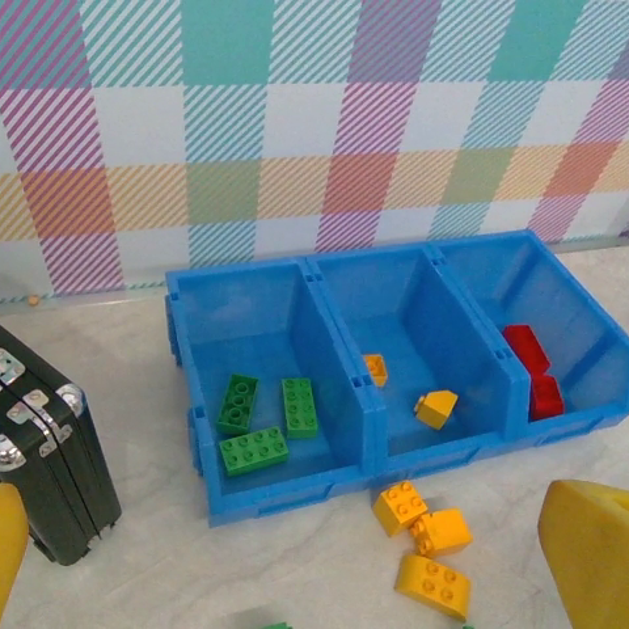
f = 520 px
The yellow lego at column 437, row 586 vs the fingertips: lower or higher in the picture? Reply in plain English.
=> The yellow lego at column 437, row 586 is lower in the picture.
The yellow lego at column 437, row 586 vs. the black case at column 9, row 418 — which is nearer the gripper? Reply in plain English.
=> Looks like the black case.
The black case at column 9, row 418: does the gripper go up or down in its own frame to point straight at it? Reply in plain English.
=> It's down.
